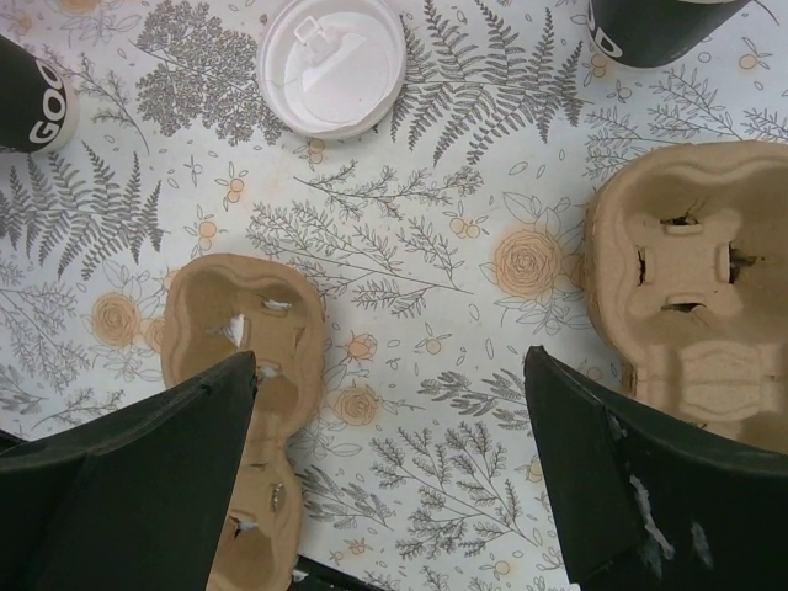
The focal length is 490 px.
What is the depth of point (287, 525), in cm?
28.4
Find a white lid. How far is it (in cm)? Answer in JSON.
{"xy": [333, 54], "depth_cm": 29.6}
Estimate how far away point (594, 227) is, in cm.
22.5
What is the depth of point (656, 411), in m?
0.10
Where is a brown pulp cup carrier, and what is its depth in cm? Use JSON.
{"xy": [230, 302], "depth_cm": 31.8}
